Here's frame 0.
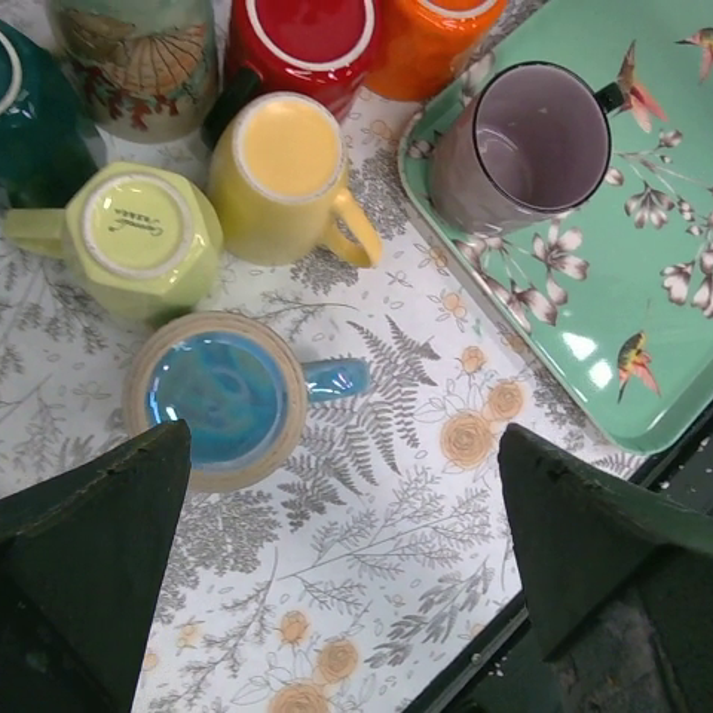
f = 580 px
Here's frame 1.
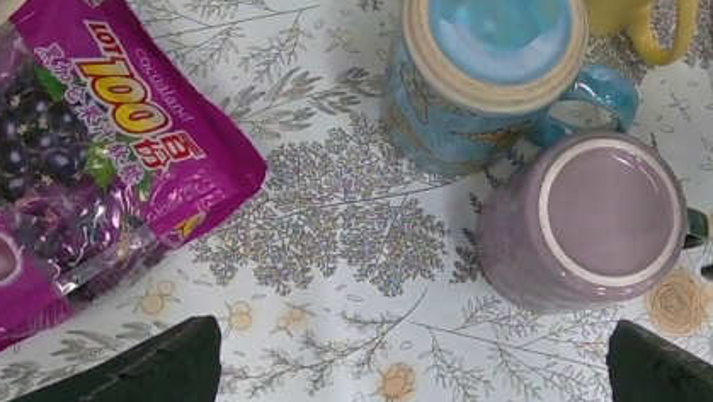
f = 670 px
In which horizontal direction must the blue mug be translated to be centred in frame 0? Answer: Right
